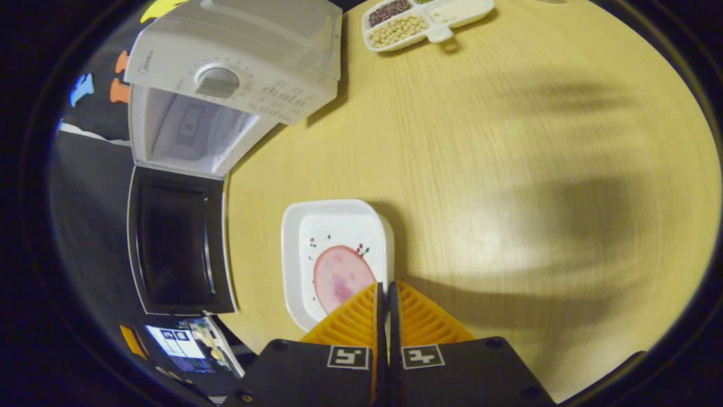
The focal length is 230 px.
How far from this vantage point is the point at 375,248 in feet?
0.559

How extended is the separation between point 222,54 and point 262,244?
29.0cm

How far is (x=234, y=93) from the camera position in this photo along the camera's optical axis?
16.8 centimetres

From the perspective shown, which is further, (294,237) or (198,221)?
(198,221)

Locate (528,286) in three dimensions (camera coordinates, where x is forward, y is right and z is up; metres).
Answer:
(0.102, 0.101, -0.060)

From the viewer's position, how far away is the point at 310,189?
0.812 ft

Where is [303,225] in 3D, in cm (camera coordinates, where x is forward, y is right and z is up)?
(23.5, -6.3, -2.7)

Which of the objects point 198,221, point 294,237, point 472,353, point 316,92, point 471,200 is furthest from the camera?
point 198,221

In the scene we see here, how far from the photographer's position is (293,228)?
0.234 metres

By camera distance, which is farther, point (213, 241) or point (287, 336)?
point (213, 241)

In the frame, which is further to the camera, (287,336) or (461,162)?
(287,336)

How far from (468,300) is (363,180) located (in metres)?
0.140

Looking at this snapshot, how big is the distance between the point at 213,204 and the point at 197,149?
148 mm

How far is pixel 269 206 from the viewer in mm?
310

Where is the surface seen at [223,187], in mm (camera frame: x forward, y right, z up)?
(463, -329, 40)

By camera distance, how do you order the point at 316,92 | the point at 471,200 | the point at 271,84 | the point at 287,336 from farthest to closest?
the point at 287,336 > the point at 316,92 > the point at 271,84 > the point at 471,200

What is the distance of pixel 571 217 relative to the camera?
0.294 feet

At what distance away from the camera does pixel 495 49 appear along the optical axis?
121mm

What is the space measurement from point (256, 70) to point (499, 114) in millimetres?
200

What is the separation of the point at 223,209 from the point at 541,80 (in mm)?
584

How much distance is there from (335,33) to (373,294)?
0.352m

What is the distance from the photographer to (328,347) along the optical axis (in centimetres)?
6.9

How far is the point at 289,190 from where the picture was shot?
10.92 inches
